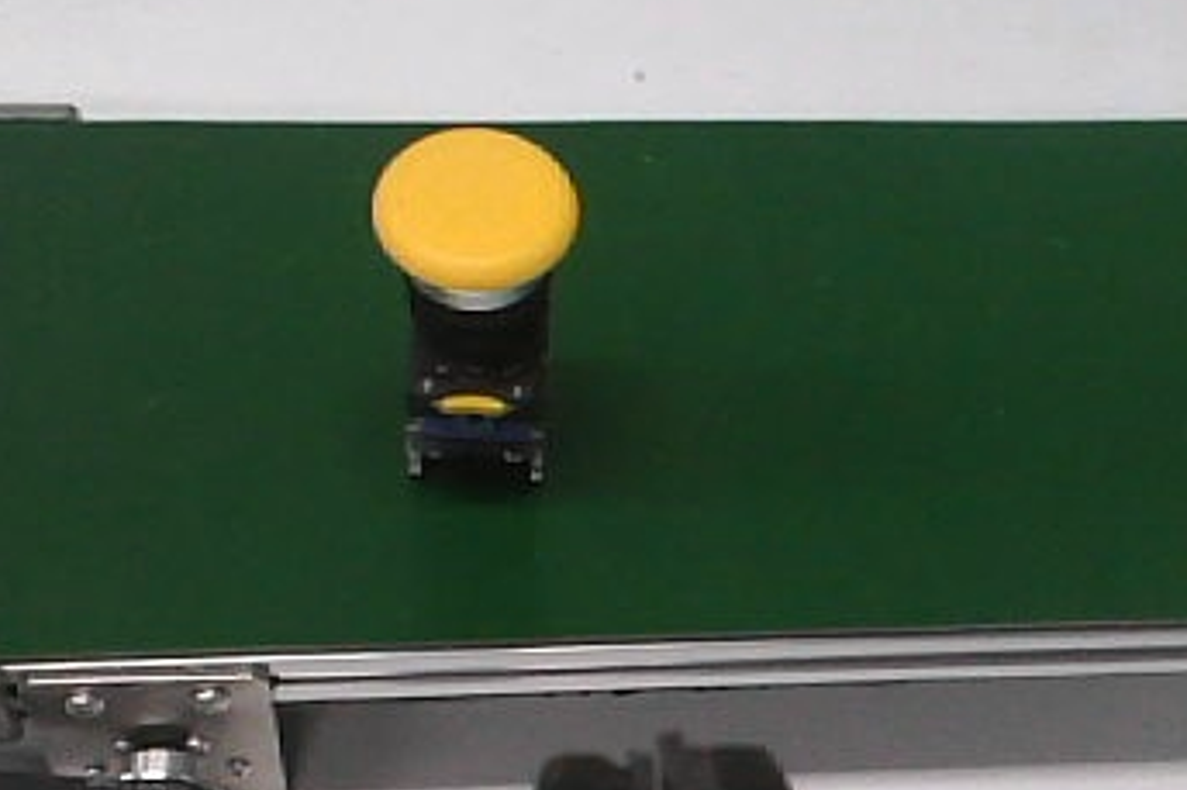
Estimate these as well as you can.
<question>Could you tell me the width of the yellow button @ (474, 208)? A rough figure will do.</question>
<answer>4 centimetres</answer>
